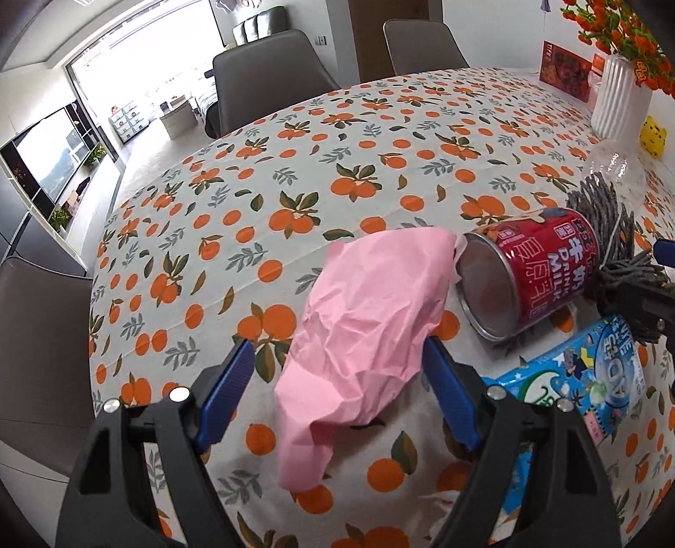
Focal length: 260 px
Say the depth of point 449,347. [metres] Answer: I'd say 0.146m.
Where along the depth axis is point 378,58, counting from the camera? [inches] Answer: Somewhere near 65.2in.
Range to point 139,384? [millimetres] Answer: Around 157mm.
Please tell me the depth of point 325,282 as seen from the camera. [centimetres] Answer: Looks like 12.8cm.
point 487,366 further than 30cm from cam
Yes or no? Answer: no
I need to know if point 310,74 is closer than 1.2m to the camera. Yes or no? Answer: yes
